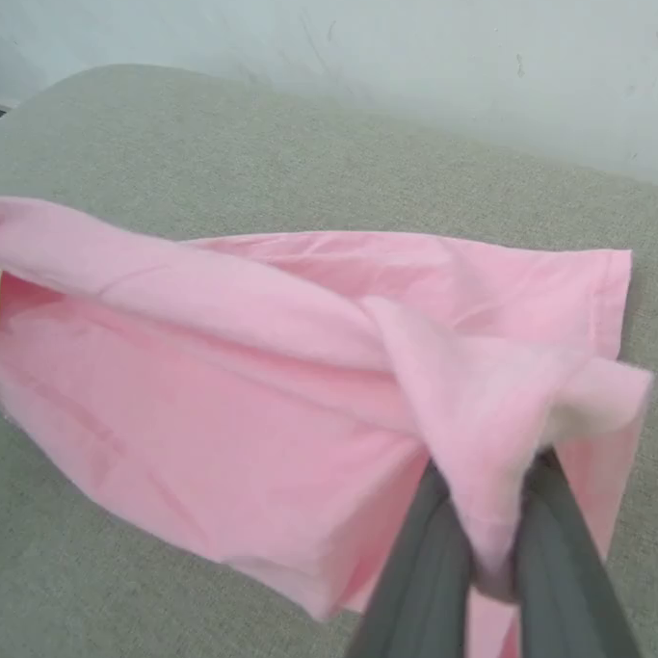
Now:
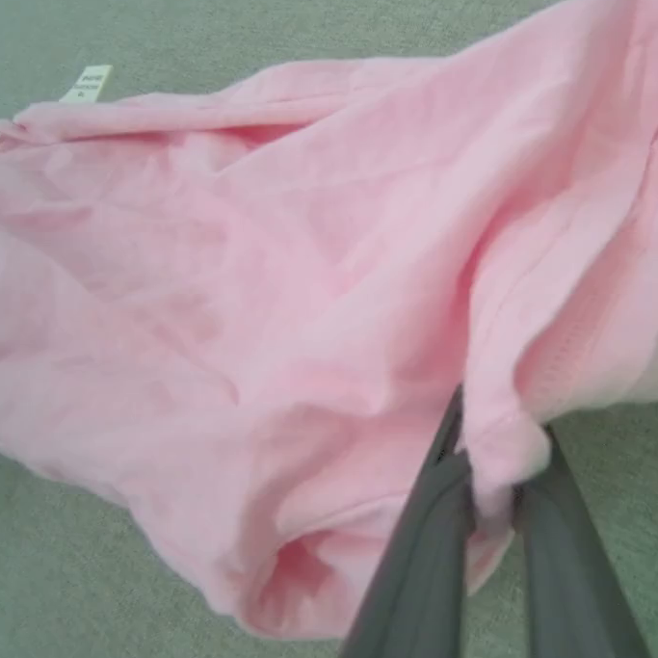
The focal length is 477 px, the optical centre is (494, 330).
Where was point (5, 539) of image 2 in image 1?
[19, 591]
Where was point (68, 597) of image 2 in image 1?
[77, 643]
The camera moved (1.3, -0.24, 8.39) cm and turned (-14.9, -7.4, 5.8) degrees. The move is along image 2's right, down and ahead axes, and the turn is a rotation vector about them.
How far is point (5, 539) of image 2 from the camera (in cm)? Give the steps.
In image 1: (19, 591)
Lens distortion: too large to triangulate
Depth by eye ≈ 17.8 cm
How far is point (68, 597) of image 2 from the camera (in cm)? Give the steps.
In image 1: (77, 643)
Lens distortion: too large to triangulate
Depth by eye ≈ 16.5 cm
